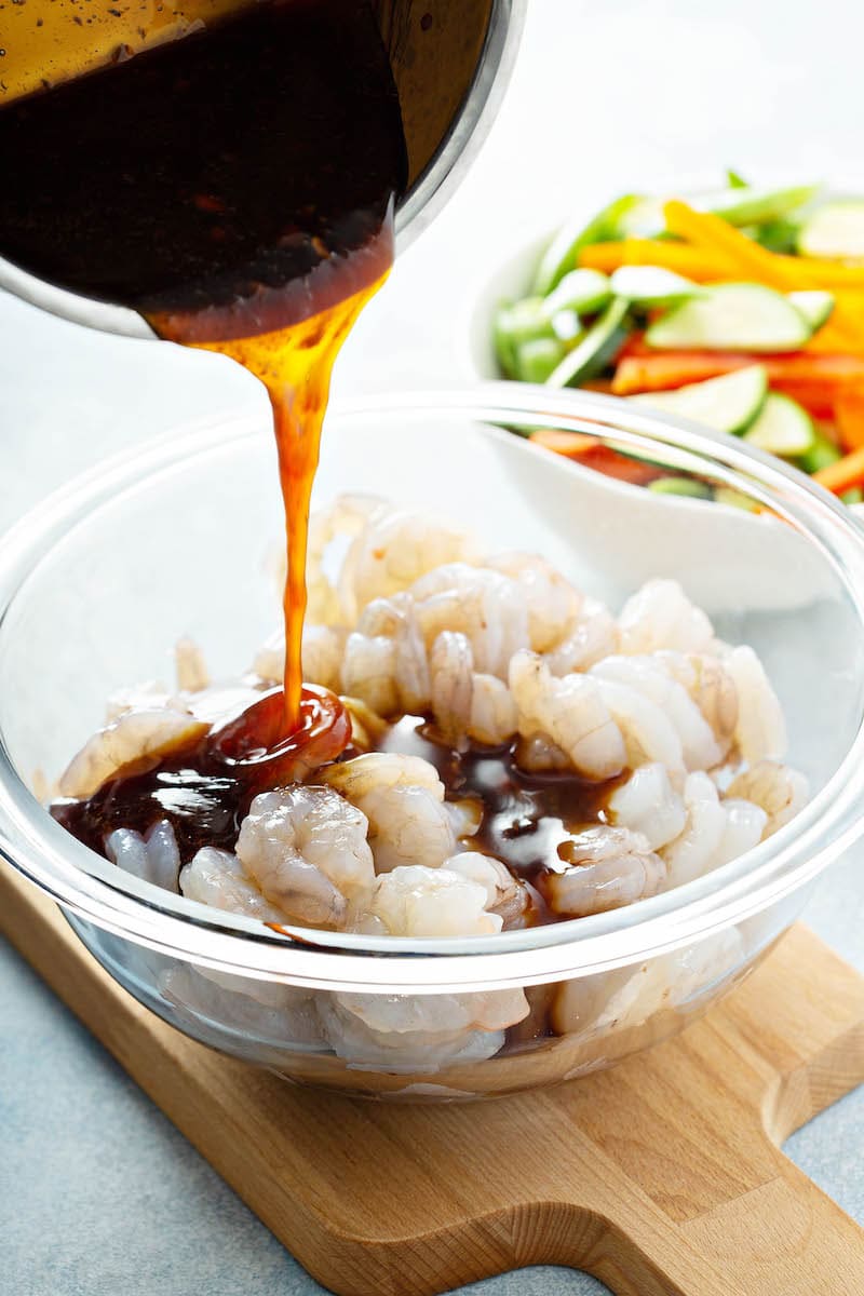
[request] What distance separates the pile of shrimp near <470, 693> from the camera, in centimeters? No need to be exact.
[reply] 61
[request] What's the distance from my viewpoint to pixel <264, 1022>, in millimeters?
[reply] 536
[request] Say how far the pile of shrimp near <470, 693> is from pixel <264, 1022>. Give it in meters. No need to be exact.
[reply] 0.11
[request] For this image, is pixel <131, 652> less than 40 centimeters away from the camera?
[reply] nope
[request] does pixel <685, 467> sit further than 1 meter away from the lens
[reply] nope
